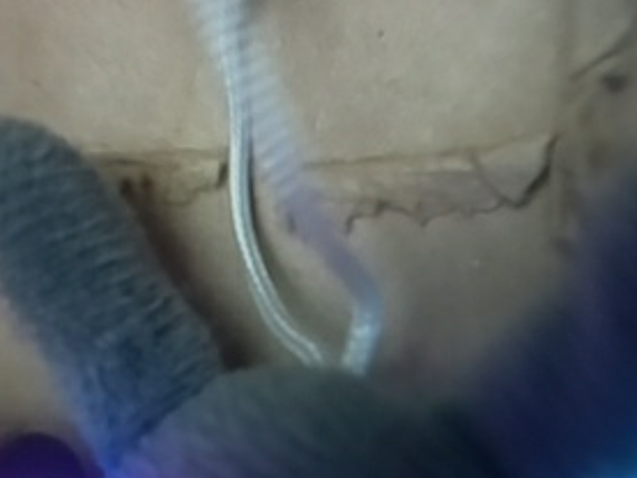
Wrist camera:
the surface at (24, 276) distance to camera (millimeters) = 71
depth to the surface at (118, 81) (millimeters) = 75
the surface at (364, 270) depth estimate (millimeters) = 74
